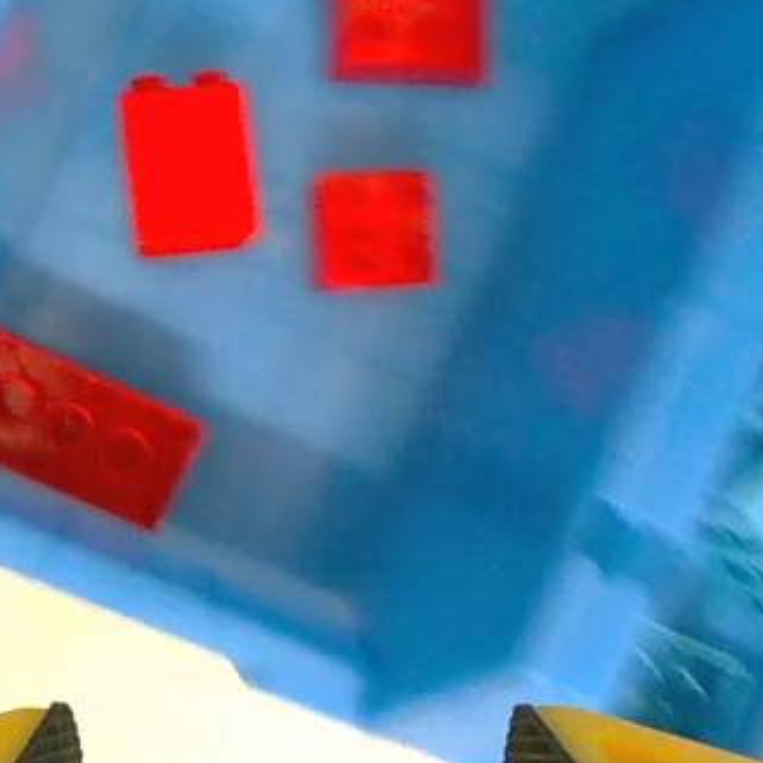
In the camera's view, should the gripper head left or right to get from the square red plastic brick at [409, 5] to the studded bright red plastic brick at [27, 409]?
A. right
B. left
B. left
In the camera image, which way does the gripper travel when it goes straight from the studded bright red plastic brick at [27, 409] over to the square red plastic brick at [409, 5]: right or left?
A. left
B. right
B. right
